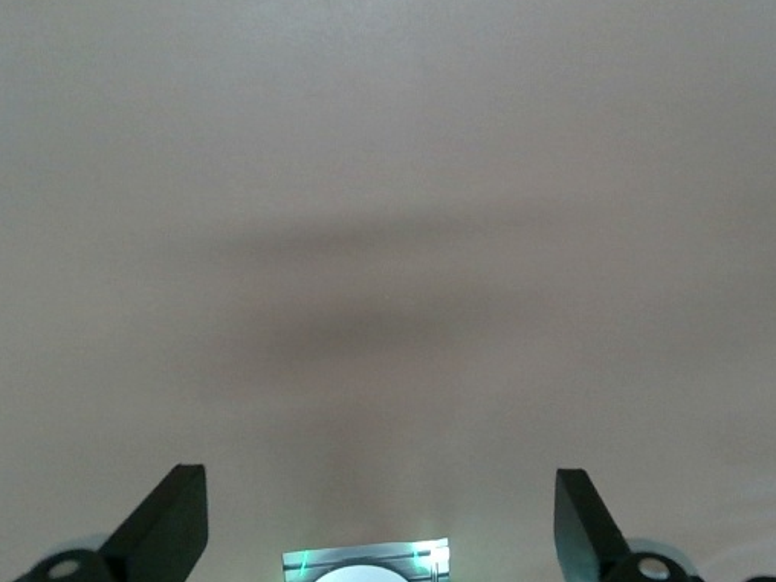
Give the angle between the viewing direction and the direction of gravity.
20 deg

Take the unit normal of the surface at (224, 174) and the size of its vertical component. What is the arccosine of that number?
0 deg

